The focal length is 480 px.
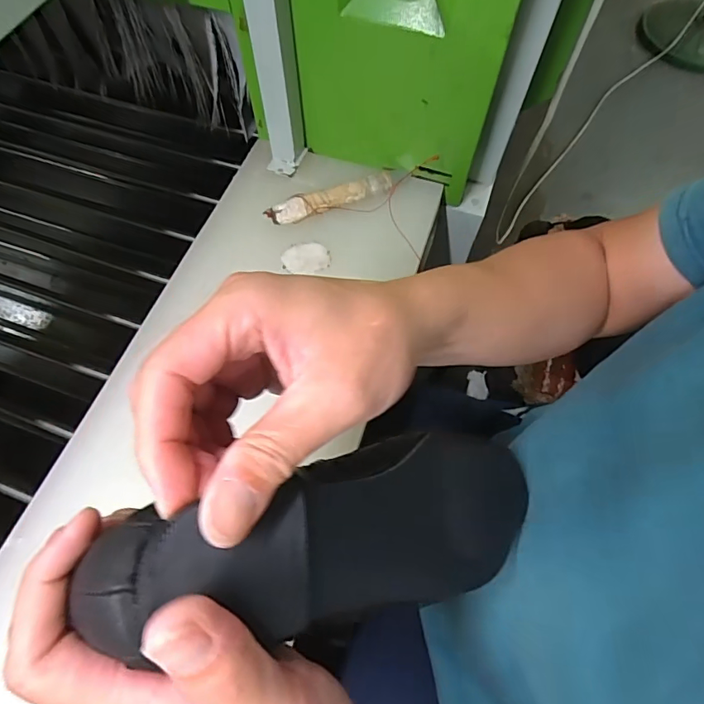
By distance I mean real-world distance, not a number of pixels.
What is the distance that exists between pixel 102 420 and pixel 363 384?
0.341 m

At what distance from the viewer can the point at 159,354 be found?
178 millimetres

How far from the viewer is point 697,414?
9.36 inches

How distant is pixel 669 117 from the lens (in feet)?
5.263

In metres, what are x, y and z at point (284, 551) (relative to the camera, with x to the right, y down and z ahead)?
(-0.027, 0.077, 0.194)

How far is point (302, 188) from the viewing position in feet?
1.774

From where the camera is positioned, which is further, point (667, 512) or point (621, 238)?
point (621, 238)

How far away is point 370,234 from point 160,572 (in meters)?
0.404

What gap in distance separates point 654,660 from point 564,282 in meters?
0.207

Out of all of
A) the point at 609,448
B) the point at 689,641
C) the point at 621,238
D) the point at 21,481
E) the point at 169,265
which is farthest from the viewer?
the point at 169,265

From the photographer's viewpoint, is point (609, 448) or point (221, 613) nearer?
point (221, 613)

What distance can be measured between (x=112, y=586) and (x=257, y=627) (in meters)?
0.053

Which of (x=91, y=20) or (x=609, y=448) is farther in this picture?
(x=91, y=20)

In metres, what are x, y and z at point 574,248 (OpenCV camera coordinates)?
(0.163, -0.077, 0.346)

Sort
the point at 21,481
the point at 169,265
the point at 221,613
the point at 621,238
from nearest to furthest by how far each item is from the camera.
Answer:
the point at 221,613 → the point at 621,238 → the point at 21,481 → the point at 169,265

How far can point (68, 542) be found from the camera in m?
0.185

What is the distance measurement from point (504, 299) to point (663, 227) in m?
0.125

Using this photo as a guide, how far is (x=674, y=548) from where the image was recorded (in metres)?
0.232

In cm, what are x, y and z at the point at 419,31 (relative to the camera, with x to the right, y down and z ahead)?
(5.8, -27.9, 39.0)

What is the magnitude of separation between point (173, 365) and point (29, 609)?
98 millimetres

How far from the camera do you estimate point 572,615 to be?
0.886ft

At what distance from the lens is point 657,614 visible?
9.10 inches

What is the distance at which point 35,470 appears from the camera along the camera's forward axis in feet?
2.229
